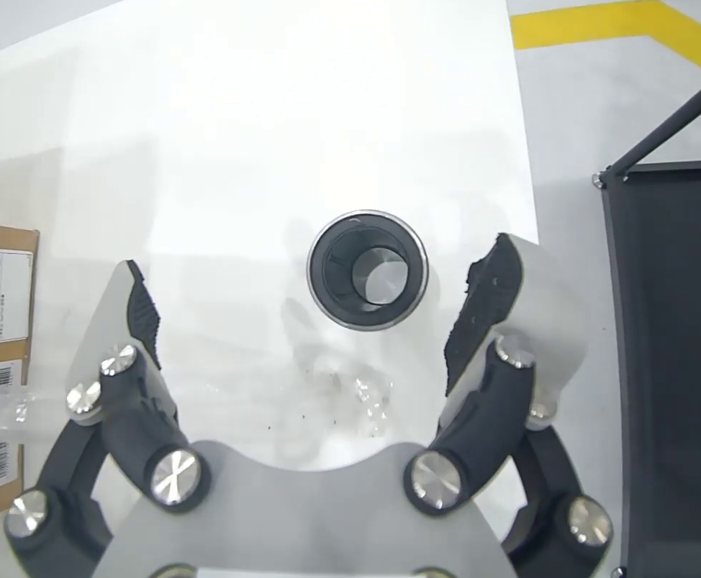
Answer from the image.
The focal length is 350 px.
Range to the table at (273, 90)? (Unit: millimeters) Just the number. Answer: 227
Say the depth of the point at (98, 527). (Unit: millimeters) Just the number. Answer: 68
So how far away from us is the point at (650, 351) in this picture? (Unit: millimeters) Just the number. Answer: 654
